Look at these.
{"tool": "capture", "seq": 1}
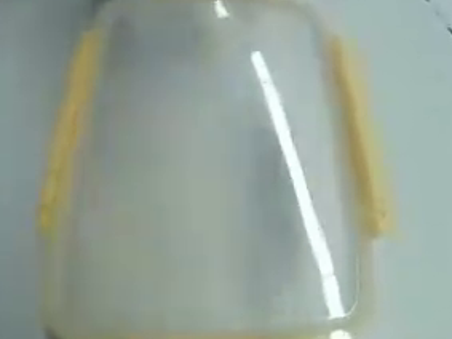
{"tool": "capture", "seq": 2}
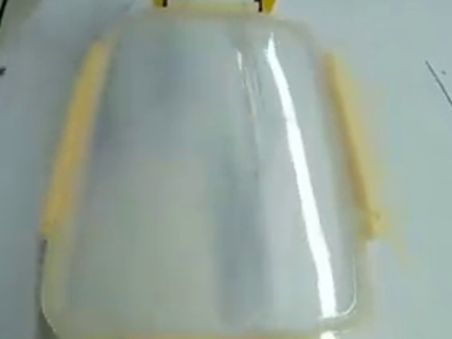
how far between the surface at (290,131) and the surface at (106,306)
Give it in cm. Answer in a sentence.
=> The Euclidean distance from the surface at (290,131) to the surface at (106,306) measures 16.9 centimeters.
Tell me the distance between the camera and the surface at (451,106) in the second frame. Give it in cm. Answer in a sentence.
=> The z-distance from the camera to the surface at (451,106) in the second frame is 39.4 centimeters.
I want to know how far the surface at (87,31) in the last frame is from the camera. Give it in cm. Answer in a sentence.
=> The estimated depth of the surface at (87,31) in the last frame from the camera is 37.4 centimeters.
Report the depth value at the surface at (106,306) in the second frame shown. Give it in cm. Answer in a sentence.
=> The camera is separated from the surface at (106,306) in the second frame shown by 16.9 centimeters.
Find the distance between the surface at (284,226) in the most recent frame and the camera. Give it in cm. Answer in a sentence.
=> Judging by eye, the surface at (284,226) in the most recent frame is 20.6 centimeters from the camera.
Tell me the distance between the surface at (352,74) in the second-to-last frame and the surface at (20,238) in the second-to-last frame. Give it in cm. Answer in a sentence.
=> The vector from the surface at (352,74) in the second-to-last frame to the surface at (20,238) in the second-to-last frame has a length of 30.1 centimeters.
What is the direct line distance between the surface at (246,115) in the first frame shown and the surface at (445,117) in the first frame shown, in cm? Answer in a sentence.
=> The distance of the surface at (246,115) in the first frame shown from the surface at (445,117) in the first frame shown is about 20.8 centimeters.
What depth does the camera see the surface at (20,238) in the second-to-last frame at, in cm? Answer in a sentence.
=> In camera coordinates, the surface at (20,238) in the second-to-last frame has a depth of 19.2 centimeters.
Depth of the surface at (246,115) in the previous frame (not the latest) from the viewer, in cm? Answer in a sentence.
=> In camera coordinates, the surface at (246,115) in the previous frame (not the latest) has a depth of 24.6 centimeters.
